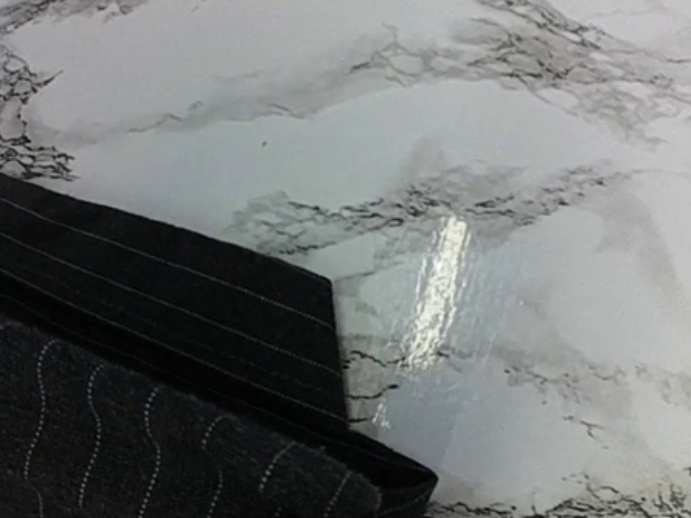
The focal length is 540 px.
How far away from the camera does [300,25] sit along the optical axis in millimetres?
190

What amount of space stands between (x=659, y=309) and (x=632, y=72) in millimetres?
85

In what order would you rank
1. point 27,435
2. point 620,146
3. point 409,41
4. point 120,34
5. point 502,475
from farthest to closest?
point 120,34, point 409,41, point 620,146, point 502,475, point 27,435

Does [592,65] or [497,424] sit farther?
[592,65]

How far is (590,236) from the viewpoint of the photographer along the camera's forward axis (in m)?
0.155

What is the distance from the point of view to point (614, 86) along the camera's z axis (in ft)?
0.548

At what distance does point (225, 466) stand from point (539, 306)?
0.101 m

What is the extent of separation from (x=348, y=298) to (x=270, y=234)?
0.107 ft

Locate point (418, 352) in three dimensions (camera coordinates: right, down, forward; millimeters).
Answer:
(21, 27, 154)

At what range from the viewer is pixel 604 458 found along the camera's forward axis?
13.8 cm

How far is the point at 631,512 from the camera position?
0.433 feet

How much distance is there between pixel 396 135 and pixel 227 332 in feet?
0.272

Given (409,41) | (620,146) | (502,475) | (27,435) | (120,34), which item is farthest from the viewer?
(120,34)

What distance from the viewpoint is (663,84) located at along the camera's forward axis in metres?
0.165

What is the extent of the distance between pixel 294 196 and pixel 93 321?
7.6 cm

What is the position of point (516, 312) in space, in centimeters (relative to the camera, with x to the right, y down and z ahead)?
(5.1, 1.6, 15.3)

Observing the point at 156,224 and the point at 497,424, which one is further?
the point at 156,224

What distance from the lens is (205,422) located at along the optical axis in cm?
9.8

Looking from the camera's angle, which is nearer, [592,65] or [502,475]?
[502,475]

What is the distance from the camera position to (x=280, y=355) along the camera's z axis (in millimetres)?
150

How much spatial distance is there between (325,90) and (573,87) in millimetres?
88

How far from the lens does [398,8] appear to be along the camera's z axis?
18.7cm

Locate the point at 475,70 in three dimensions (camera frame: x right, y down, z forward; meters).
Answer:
(0.046, -0.065, 0.175)
